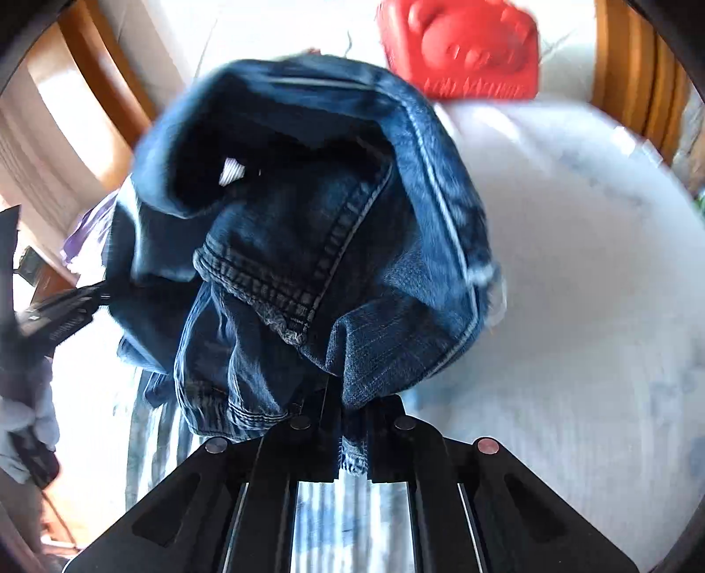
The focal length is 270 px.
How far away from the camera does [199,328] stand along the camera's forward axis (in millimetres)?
124

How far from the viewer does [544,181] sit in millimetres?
280

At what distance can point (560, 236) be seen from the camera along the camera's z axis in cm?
23.7

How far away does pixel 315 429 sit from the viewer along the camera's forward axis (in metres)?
0.075

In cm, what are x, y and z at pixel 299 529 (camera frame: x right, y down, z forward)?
(-4.1, 18.6, 15.8)

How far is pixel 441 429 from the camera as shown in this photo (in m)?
0.182

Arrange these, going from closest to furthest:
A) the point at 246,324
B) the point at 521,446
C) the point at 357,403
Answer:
1. the point at 357,403
2. the point at 246,324
3. the point at 521,446

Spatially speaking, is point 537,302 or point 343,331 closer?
point 343,331

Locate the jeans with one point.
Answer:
(309, 220)

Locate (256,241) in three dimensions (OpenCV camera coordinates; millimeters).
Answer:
(-40, -24, 108)

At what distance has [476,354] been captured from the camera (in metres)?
0.204

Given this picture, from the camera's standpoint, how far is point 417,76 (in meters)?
0.339

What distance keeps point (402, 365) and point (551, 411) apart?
0.570 ft

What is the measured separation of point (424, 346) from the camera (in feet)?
0.323

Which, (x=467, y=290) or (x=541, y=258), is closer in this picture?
(x=467, y=290)

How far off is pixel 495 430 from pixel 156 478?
0.346 m

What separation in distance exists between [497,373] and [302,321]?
6.65 inches

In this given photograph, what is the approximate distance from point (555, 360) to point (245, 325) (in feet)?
0.782
